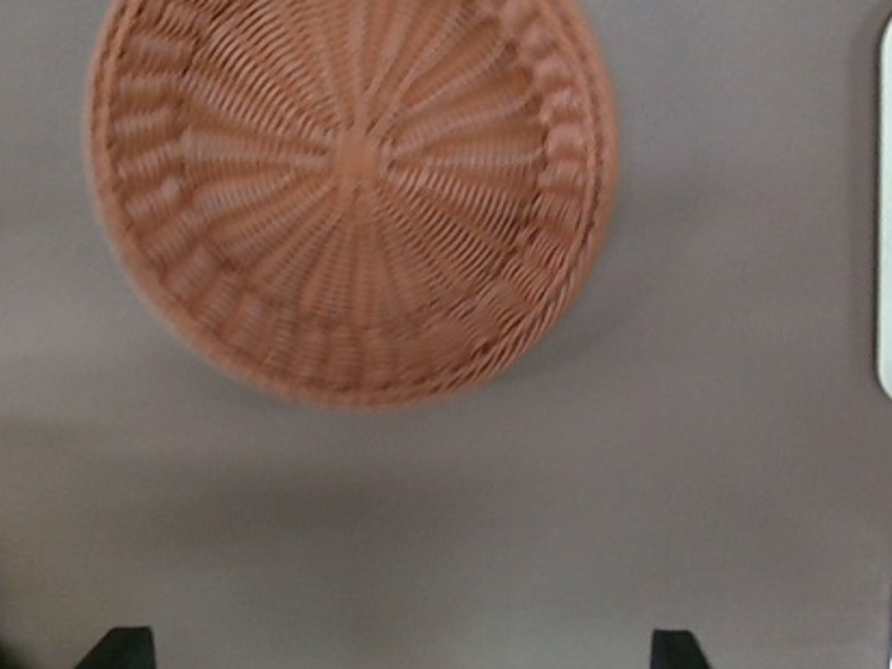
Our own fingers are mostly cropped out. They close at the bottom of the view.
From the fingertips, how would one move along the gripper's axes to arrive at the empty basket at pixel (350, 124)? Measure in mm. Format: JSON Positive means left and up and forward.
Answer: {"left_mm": 57, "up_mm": 142, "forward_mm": 358}
